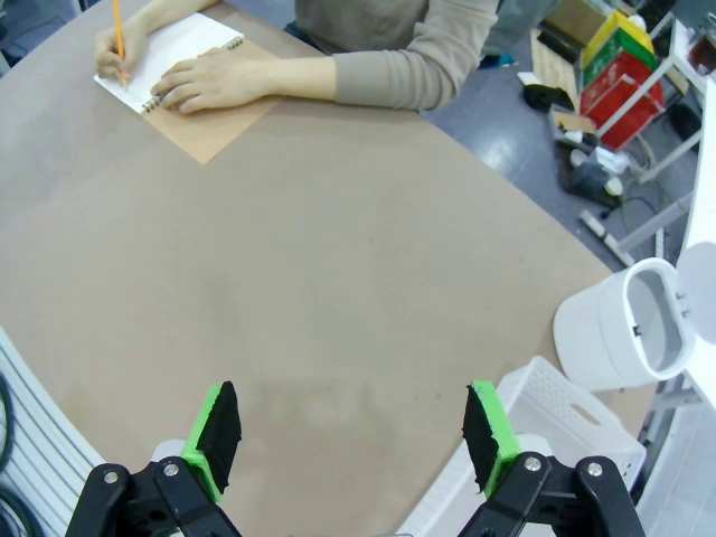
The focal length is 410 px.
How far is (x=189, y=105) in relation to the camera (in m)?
0.464

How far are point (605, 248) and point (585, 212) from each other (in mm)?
198

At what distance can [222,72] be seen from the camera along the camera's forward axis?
463mm

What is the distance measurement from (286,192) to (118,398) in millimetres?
307

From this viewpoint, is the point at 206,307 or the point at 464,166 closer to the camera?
the point at 206,307

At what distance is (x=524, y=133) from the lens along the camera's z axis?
1789 mm

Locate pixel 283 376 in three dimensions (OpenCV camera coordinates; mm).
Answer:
(-78, 101, 410)

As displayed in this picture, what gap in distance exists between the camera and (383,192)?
1.625 ft

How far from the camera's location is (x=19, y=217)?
404 millimetres

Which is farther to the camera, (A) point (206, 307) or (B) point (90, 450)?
(B) point (90, 450)

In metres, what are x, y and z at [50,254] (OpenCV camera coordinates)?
(-0.381, -0.031, 0.400)

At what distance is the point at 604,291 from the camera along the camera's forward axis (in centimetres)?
38.8

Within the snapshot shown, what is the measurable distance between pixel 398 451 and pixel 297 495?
4.59 inches

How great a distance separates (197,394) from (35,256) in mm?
281

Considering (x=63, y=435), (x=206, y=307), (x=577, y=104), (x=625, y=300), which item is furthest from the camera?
(x=577, y=104)

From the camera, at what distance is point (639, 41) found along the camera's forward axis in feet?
4.948

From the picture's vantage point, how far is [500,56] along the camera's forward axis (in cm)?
193.3

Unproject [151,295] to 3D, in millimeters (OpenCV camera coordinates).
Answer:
(-229, 18, 410)

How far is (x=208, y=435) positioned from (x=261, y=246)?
359 millimetres

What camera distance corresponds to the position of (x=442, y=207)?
503 millimetres

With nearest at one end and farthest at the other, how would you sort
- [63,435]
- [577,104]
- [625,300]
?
[625,300] < [63,435] < [577,104]

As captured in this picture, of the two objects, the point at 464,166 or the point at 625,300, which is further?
the point at 464,166

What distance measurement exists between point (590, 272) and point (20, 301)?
0.760 metres
